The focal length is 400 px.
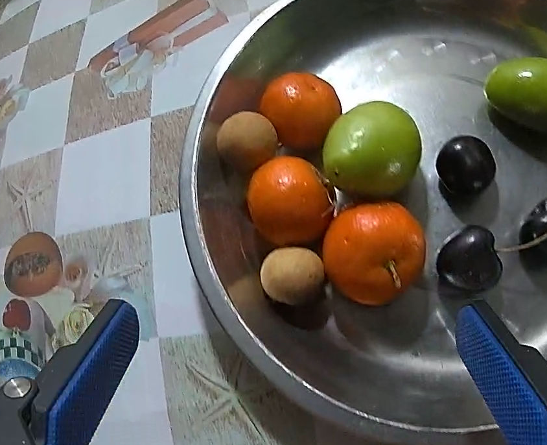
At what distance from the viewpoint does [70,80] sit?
0.815 feet

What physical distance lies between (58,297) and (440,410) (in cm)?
19.8

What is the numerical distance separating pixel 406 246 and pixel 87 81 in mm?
233

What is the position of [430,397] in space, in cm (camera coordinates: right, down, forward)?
(6.0, 6.9, 13.6)

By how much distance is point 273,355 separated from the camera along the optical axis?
0.137 m

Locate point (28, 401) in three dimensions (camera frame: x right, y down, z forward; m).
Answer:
(-0.052, 0.039, 0.066)

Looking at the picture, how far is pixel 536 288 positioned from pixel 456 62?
126mm

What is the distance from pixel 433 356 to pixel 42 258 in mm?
215

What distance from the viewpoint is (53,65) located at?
0.856ft

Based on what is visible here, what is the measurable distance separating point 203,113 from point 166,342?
10.8 centimetres

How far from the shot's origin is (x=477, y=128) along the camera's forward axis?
177 millimetres

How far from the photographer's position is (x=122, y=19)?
25.6 cm

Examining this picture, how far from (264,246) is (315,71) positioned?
0.323 feet

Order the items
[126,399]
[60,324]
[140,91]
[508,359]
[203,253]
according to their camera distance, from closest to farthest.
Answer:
[508,359], [203,253], [126,399], [60,324], [140,91]

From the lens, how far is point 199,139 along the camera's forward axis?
0.169 meters

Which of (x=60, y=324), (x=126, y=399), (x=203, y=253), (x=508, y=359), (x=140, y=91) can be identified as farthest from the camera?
(x=140, y=91)

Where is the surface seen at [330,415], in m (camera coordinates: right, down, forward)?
(0.019, 0.067, 0.126)

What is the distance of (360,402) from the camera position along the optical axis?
0.428ft

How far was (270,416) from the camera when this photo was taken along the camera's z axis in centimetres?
15.9

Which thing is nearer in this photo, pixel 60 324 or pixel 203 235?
pixel 203 235

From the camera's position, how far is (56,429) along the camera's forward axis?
63 mm

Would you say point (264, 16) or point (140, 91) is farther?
point (140, 91)
